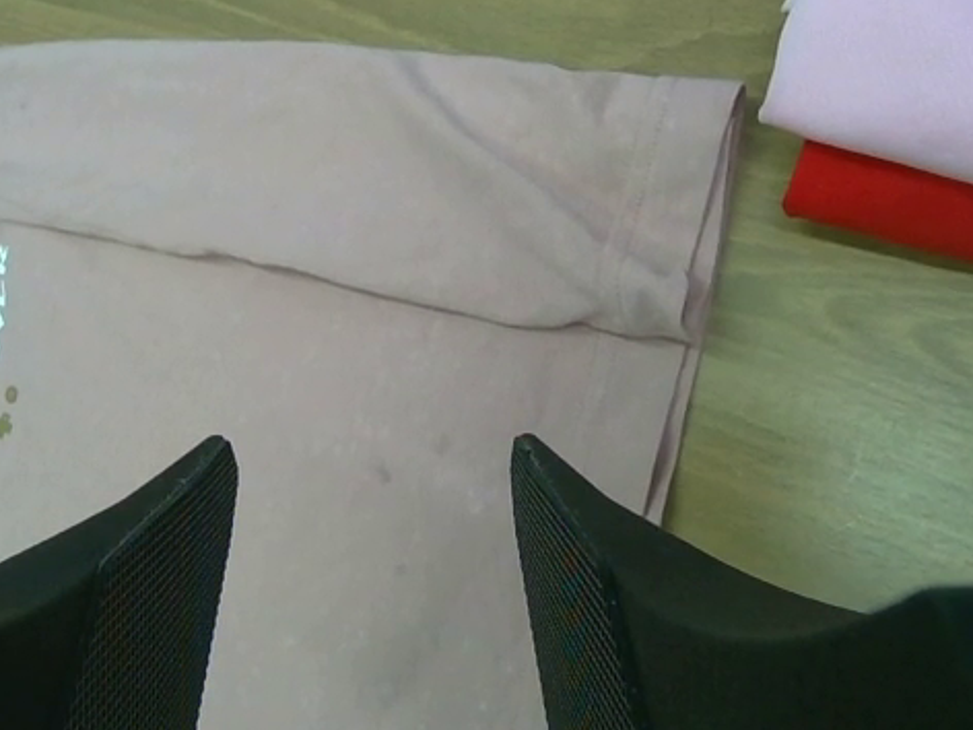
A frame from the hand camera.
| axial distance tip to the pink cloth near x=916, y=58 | 0.087 m |
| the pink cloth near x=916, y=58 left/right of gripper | right |
